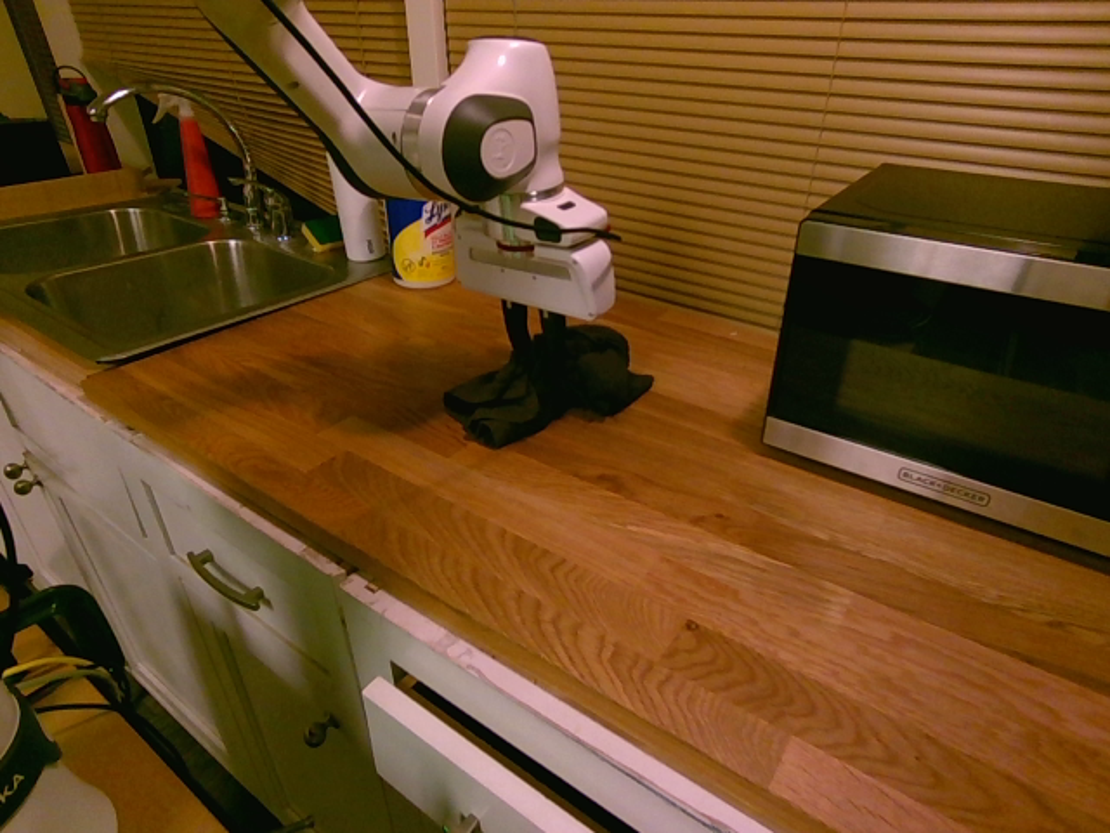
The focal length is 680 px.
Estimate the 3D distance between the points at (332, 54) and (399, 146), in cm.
8.8
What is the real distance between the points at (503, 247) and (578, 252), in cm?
9.0
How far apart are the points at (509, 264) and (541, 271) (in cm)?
4.6
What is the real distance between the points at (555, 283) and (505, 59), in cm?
20.3
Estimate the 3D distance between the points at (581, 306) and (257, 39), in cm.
34.3
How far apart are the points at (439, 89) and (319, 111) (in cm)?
10.2
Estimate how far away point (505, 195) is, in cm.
64.3
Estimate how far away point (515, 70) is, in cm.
58.5
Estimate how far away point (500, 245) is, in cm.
69.4
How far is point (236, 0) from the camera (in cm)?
41.1
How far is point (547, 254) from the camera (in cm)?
66.3
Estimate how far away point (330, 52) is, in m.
0.552
